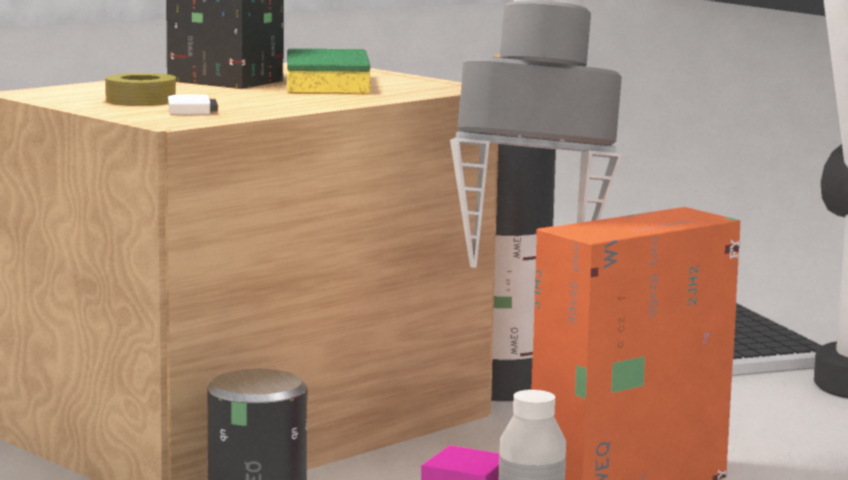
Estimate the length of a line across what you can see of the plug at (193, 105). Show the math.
Real span: about 3.8 cm
Edges: (168, 105), (217, 105)
Span in the image = 217 - 168 = 49 px
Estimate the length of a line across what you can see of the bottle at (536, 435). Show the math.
Real span: about 4.4 cm
Edges: (502, 435), (562, 435)
Span in the image = 562 - 502 = 60 px
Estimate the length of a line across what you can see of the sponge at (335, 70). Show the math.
Real span: about 6.8 cm
Edges: (287, 70), (369, 70)
Span in the image = 369 - 287 = 82 px
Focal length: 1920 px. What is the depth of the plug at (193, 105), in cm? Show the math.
Distance from the camera = focal length * real span / span in the image = 1920 * 3.8 / 49 = 148.9 cm
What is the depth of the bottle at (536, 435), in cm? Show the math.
Distance from the camera = focal length * real span / span in the image = 1920 * 4.4 / 60 = 140.8 cm
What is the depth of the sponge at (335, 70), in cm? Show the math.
Distance from the camera = focal length * real span / span in the image = 1920 * 6.8 / 82 = 159.2 cm
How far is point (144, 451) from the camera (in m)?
1.48
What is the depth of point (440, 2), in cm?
528.1
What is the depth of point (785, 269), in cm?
229.1
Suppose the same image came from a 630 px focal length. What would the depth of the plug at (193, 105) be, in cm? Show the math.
Distance from the camera = focal length * real span / span in the image = 630 * 3.8 / 49 = 48.9 cm
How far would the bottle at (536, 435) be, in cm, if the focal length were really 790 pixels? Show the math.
Distance from the camera = focal length * real span / span in the image = 790 * 4.4 / 60 = 57.9 cm
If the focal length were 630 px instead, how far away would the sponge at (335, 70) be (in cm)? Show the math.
Distance from the camera = focal length * real span / span in the image = 630 * 6.8 / 82 = 52.2 cm
